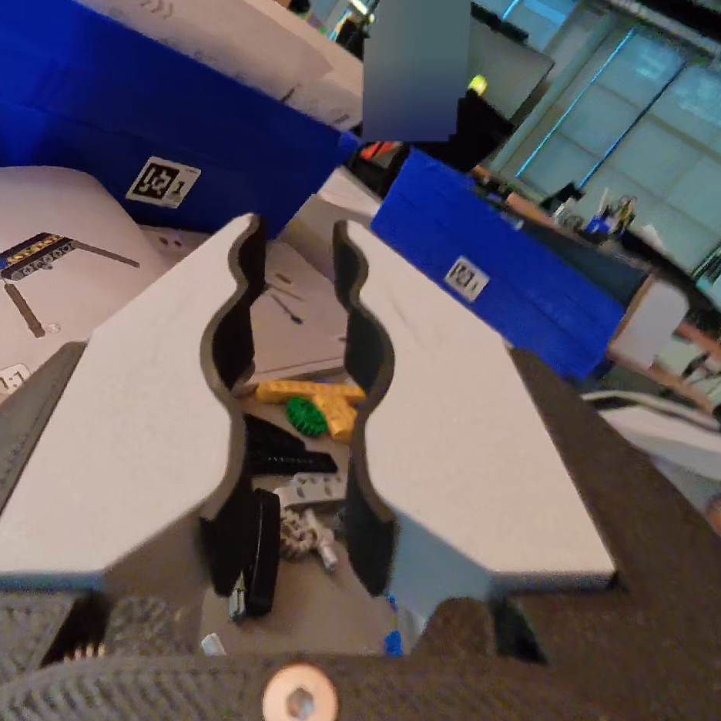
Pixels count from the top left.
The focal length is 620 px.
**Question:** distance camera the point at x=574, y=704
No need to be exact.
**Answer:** ~2 in.

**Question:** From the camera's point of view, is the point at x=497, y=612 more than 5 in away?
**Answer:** No.

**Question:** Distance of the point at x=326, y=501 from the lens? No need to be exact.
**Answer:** ~10 in.

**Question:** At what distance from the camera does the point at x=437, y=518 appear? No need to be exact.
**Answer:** ~3 in.

